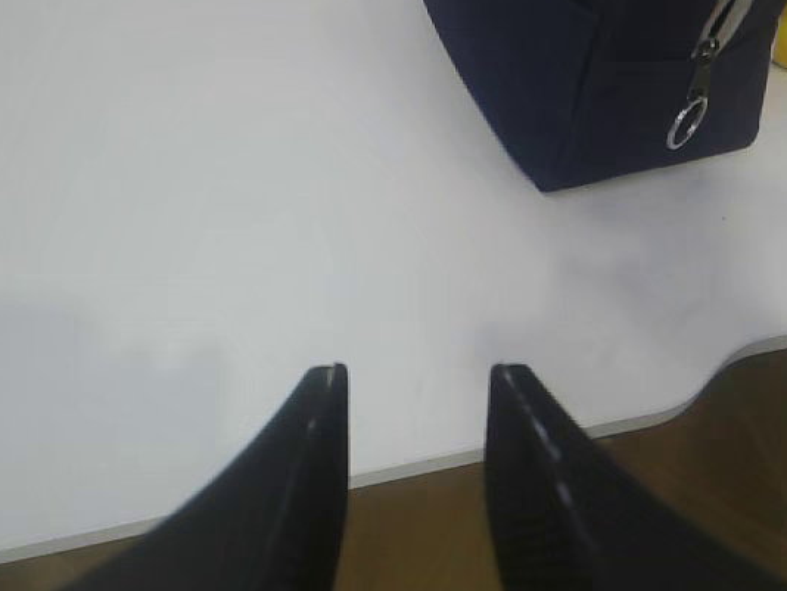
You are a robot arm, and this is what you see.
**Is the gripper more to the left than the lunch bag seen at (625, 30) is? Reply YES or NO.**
YES

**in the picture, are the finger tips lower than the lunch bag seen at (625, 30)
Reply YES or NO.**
YES

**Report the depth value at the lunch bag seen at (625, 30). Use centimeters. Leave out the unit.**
33.8

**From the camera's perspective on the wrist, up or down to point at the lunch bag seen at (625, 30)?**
up

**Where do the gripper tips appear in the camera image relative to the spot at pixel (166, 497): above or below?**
above

